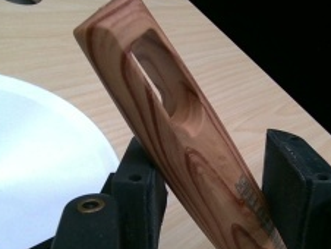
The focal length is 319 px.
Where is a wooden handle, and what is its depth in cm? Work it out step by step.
Location: (199, 163)
Edges: (165, 179), (229, 138)
Size in the image = √((229 − 165)² + (179 − 138)²) = 76 px
Physical size ≈ 2.2 cm
Distance = focal length × physical size / size in the image = 319 × 2.2 / 76 = 9.2 cm
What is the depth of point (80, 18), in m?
0.358
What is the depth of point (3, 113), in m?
0.231
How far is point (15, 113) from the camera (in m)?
0.235
